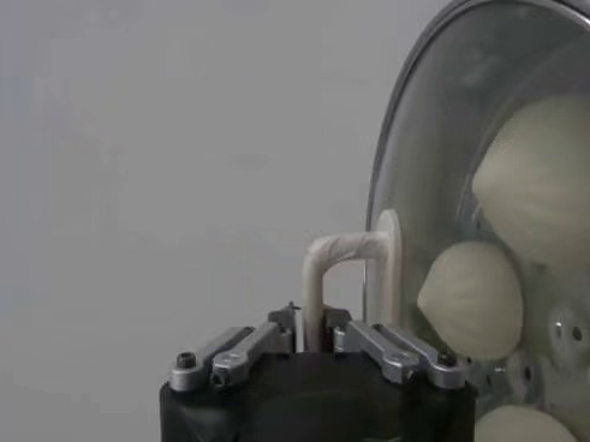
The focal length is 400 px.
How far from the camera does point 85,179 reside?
480mm

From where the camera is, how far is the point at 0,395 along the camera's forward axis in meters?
0.476

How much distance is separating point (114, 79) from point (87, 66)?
0.039 m

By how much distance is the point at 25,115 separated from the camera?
0.478 meters

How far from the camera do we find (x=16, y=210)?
18.65 inches

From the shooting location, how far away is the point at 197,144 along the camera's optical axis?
0.490 meters

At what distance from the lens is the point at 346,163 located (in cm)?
50.4

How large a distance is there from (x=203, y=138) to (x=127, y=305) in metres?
0.228

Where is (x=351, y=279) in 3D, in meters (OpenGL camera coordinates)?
(0.073, -0.075, -0.514)

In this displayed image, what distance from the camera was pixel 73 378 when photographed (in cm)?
48.2

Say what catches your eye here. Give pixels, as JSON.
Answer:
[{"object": "clear glass lid", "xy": [427, 156]}]

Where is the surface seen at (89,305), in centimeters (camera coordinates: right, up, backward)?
(-25.6, -10.5, -48.2)

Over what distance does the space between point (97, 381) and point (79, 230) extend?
19.0 cm

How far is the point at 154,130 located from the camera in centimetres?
48.7

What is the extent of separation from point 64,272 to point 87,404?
0.552 ft
